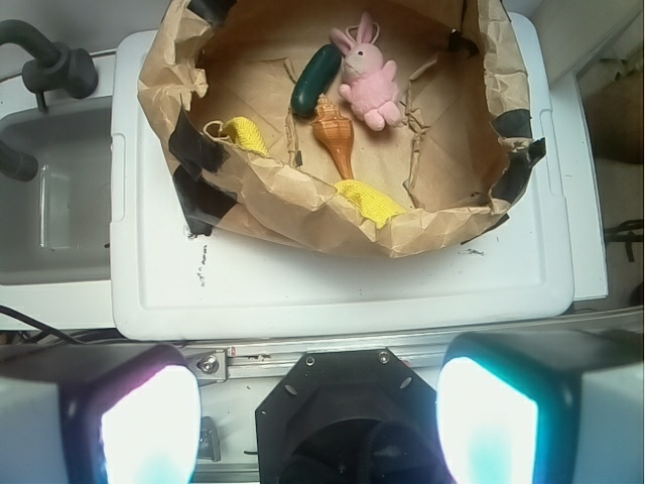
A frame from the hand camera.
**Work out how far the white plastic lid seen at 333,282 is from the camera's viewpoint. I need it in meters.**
0.283

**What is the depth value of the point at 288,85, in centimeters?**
29.5

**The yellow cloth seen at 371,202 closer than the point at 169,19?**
no

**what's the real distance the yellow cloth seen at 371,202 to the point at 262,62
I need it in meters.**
0.165

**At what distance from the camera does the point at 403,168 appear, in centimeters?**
29.0

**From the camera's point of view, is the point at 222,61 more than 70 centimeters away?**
no

